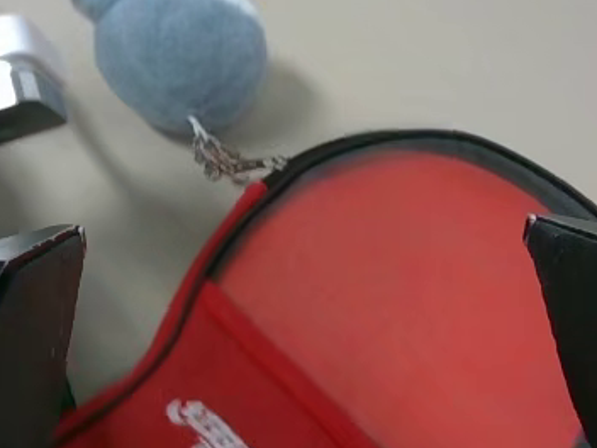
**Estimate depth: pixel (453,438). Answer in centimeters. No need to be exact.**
~24 cm

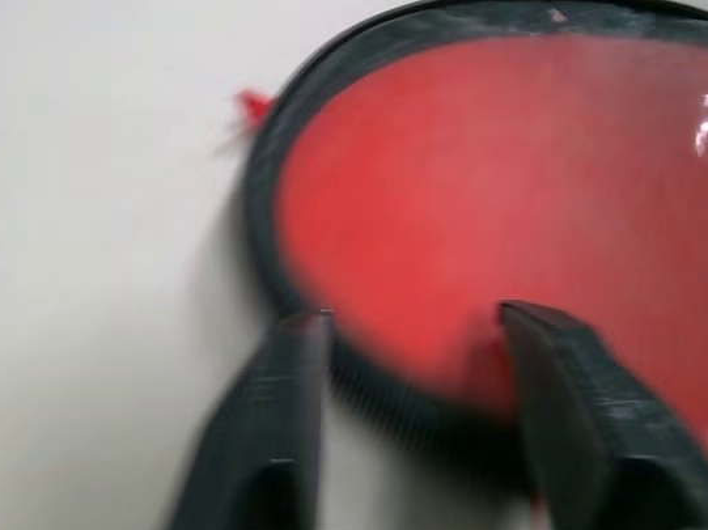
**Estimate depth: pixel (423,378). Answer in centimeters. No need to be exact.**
~11 cm

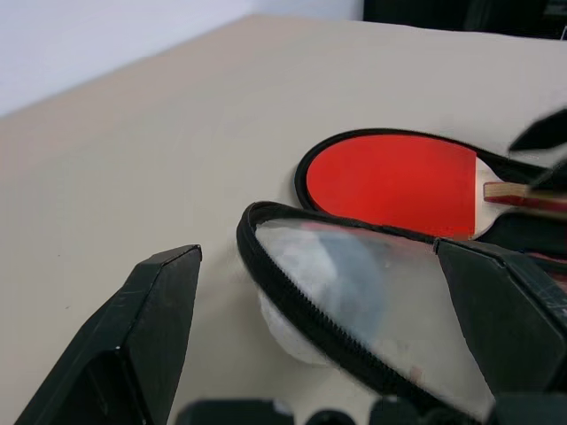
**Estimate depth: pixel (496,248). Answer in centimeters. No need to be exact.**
~8 cm

